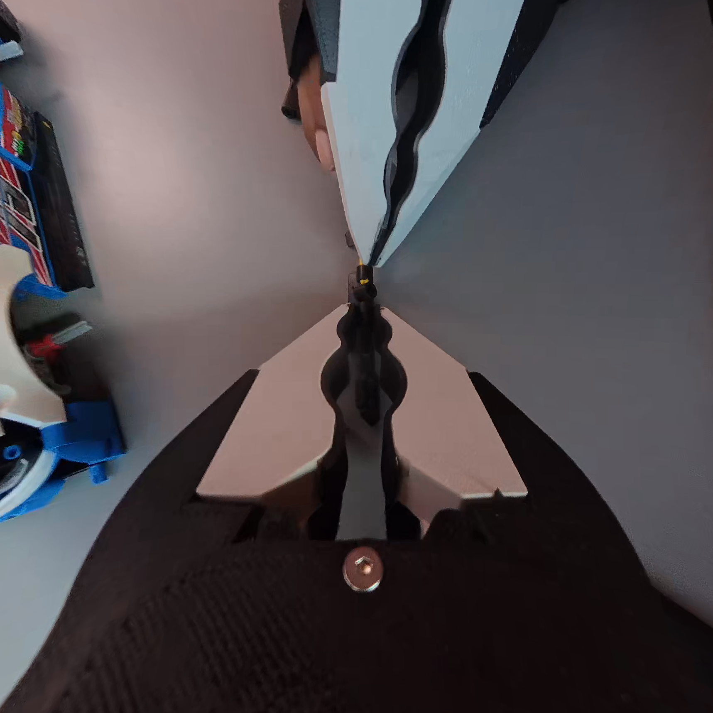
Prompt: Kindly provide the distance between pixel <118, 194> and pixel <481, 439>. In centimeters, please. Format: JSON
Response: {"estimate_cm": 20.1}

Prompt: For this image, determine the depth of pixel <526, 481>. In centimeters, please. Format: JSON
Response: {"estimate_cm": 6.7}

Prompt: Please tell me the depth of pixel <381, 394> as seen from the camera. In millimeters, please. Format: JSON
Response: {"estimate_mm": 152}

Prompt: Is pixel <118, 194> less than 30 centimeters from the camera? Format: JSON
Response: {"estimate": true}

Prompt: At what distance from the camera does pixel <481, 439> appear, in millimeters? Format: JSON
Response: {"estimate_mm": 76}

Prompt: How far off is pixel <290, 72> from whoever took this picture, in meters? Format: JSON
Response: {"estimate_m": 0.126}

